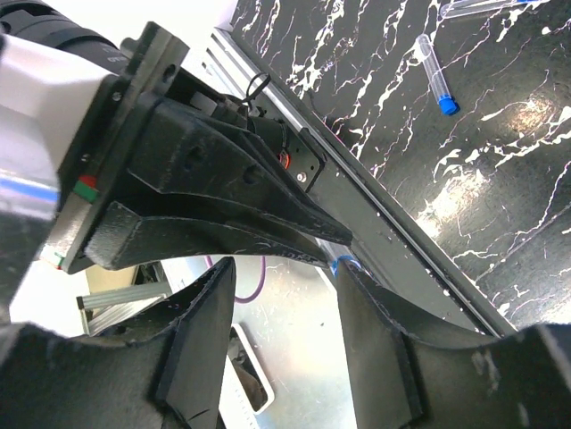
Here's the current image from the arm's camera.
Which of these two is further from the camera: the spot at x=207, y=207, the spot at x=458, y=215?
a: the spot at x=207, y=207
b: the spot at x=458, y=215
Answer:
b
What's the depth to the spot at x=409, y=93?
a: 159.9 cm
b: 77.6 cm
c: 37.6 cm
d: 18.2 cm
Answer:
c
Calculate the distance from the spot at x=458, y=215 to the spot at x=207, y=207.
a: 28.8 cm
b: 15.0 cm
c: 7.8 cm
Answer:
a
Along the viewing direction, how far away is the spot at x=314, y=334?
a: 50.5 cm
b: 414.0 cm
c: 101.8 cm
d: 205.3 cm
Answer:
a
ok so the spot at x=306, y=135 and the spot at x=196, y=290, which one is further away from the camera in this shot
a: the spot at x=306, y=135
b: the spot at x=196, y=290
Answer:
a
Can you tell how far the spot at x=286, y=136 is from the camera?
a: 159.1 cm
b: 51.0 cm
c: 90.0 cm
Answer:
b
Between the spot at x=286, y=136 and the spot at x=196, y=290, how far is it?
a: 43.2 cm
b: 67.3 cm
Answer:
a
